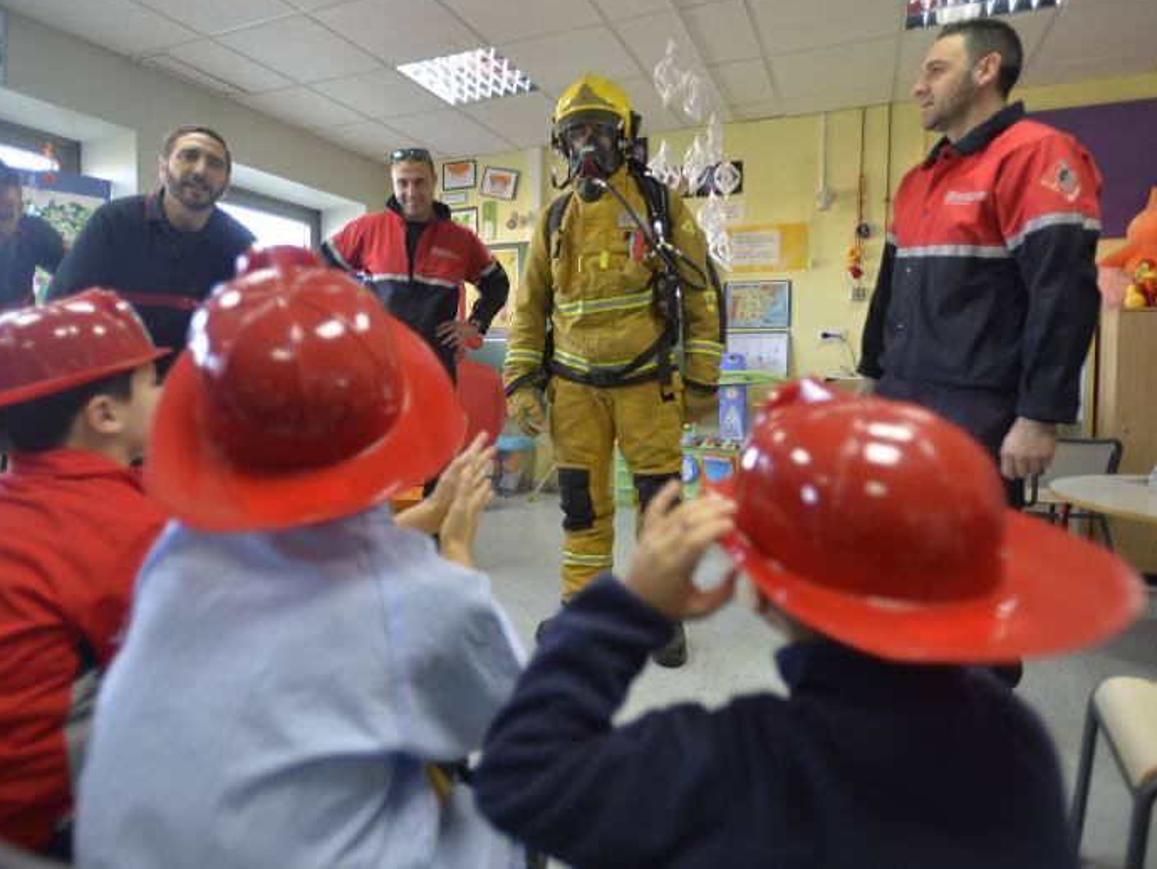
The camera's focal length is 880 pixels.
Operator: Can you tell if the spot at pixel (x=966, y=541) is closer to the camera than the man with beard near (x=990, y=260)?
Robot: yes
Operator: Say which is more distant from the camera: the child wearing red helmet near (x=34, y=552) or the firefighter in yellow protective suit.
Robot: The firefighter in yellow protective suit is the more distant one.
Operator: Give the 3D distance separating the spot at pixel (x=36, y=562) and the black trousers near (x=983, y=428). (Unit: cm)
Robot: Just about 189.0 cm.
